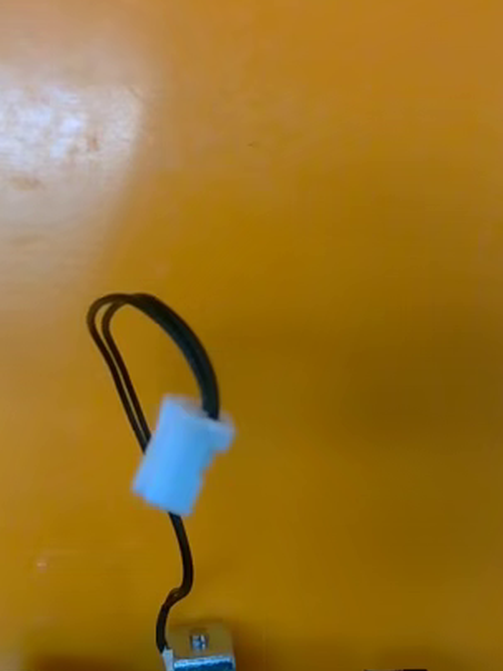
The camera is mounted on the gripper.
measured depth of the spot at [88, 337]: 0.095m
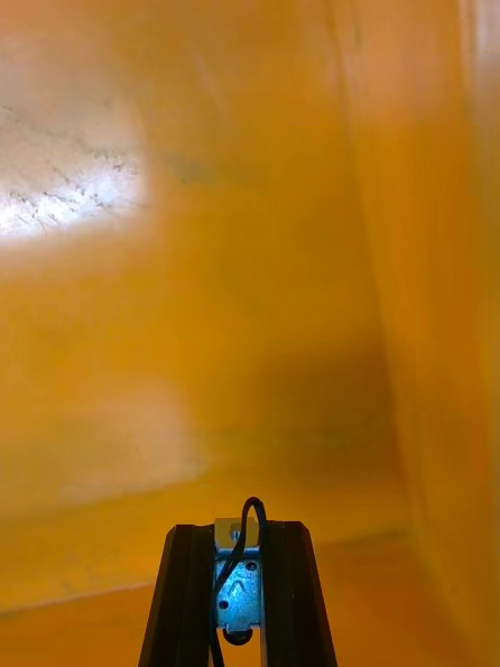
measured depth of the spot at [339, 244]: 0.152m
